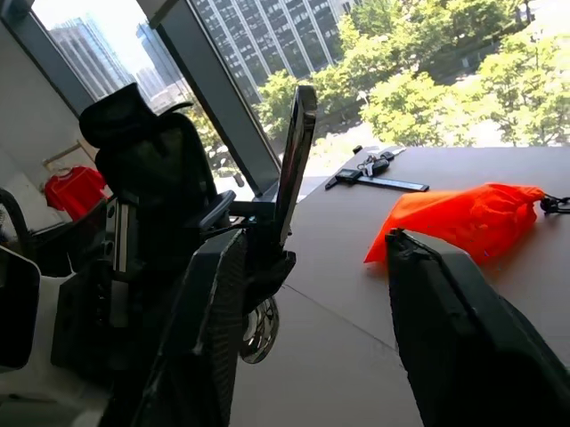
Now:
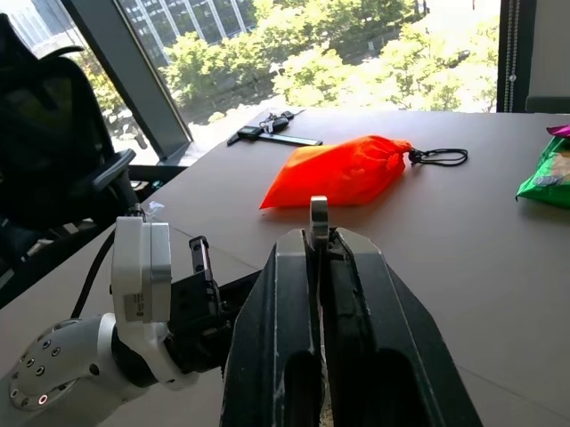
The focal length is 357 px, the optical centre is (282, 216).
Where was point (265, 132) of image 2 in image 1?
[364, 175]
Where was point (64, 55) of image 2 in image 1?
[177, 110]
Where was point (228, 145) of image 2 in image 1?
[326, 189]
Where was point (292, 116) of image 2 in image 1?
[392, 156]
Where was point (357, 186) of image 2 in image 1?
[479, 243]
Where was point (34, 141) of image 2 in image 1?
[150, 186]
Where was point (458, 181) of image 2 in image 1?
out of view
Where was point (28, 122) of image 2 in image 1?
[146, 169]
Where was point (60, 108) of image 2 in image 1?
[171, 155]
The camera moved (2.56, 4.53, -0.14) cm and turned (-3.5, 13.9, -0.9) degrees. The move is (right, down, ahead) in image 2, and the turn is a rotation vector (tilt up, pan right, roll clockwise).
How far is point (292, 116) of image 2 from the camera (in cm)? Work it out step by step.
Match in image 1: (392, 156)
Lens distortion: small
Without the rotation = (392, 156) rotated by (3.5, -13.9, 0.9) degrees = (304, 137)
Disparity in y = 137 − 116 = 21 px
Pixels from centre = 137 − 216 = -79 px
Depth = (focal length × move down − pixels from centre × move ahead) / disparity = (357 × 4.53 − (-79) × (-0.14)) / 21 = (1617.21 − 11.06) / 21 = 1606.15 / 21 = 76.5 cm
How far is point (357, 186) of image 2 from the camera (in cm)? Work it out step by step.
Match in image 1: (479, 243)
Lens distortion: small
Without the rotation = (479, 243) rotated by (3.5, -13.9, 0.9) degrees = (377, 222)
Disparity in y = 222 − 186 = 36 px
Pixels from centre = 222 − 216 = 6 px
Depth = (focal length × move down − pixels from centre × move ahead) / disparity = (357 × 4.53 − 6 × (-0.14)) / 36 = (1617.21 − (-0.84)) / 36 = 1618.05 / 36 = 44.9 cm
